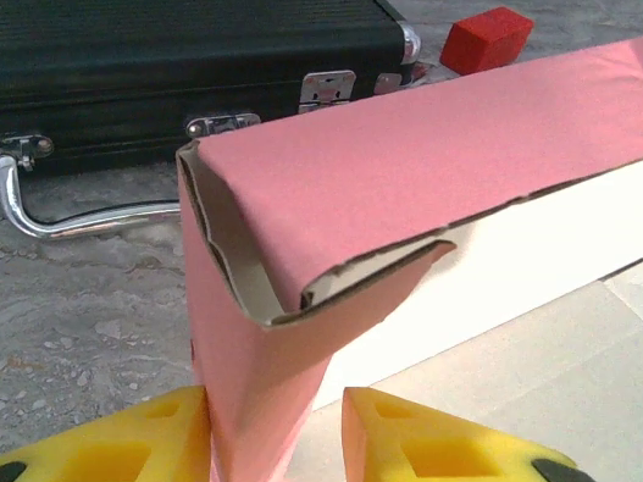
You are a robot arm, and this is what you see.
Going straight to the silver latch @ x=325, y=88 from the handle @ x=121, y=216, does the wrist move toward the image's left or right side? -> right
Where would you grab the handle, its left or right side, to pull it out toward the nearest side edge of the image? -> left
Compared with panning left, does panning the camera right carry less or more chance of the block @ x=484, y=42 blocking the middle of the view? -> more
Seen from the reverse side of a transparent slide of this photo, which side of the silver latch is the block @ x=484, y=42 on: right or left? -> left
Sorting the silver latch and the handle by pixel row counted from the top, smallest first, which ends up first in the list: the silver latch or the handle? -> the silver latch
